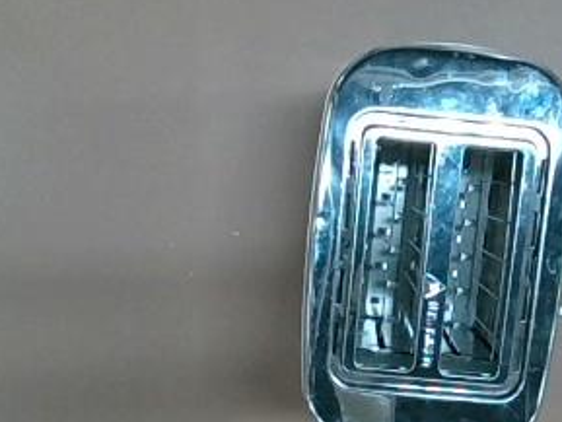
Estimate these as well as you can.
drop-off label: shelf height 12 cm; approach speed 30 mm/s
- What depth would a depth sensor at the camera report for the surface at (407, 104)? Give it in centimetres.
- About 43.5 cm.
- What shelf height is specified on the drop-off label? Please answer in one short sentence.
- The specified shelf height is 12 cm.
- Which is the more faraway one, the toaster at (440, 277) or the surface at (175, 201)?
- That would be the surface at (175, 201).
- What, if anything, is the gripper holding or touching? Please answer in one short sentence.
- No gripper is visible in the photo, so nothing can be seen being held or touched.
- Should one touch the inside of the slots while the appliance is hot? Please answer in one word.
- No
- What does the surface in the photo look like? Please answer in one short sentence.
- It is a plain, greyish-brown surface.
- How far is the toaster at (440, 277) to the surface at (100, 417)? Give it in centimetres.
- Around 35.2 cm.
